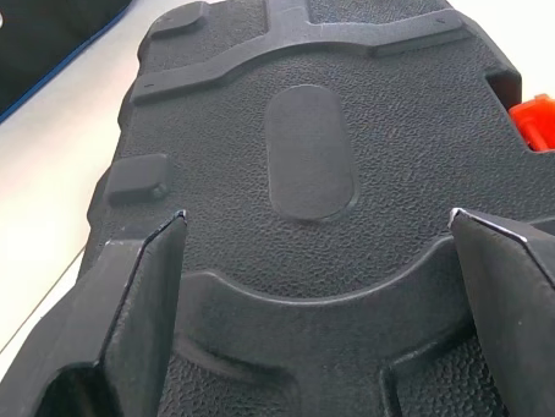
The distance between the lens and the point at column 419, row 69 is 15.0 cm.
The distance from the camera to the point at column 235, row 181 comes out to 13.4 cm.
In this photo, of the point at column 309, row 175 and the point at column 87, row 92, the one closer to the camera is the point at column 309, row 175.
